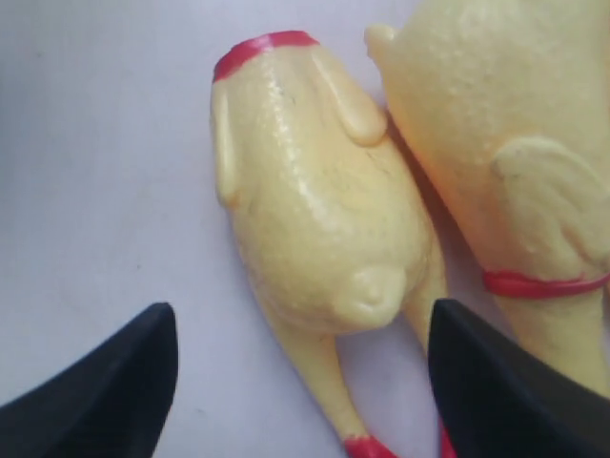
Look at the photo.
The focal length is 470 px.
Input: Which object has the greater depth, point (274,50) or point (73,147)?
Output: Farther: point (73,147)
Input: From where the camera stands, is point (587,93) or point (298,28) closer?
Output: Point (587,93), by the look of it.
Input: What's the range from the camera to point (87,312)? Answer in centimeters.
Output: Maybe 23.3 cm.
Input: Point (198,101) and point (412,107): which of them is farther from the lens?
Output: That's point (198,101).
